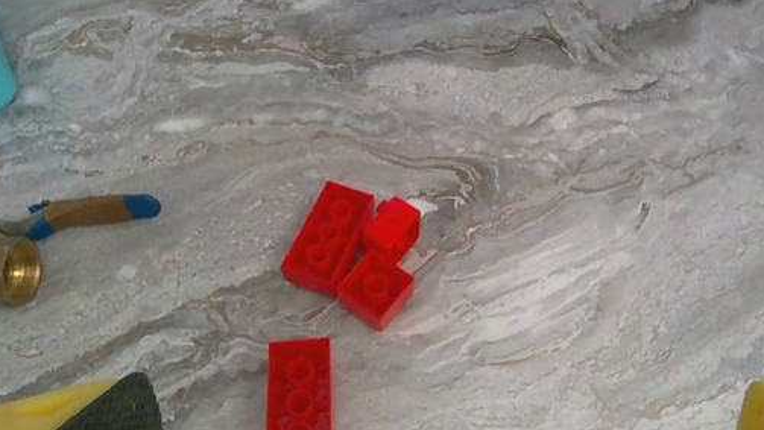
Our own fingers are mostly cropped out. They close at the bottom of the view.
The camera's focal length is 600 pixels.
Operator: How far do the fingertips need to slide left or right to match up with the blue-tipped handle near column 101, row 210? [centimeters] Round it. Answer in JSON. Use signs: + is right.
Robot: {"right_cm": -21}
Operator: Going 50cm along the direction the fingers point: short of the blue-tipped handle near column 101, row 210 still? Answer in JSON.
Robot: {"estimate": false}
